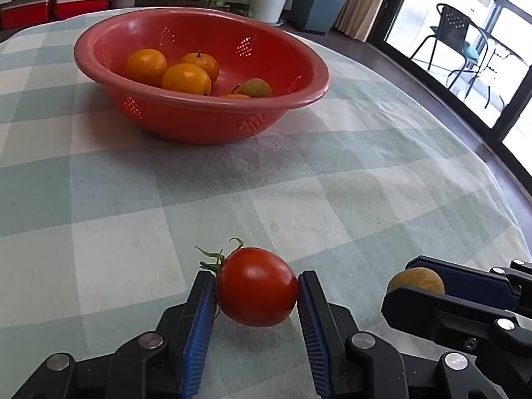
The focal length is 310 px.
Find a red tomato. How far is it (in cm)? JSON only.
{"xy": [258, 289], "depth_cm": 10.6}
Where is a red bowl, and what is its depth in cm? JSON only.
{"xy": [247, 48], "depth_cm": 28.4}
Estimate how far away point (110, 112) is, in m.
0.22
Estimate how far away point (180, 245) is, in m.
0.16
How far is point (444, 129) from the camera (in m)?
0.37
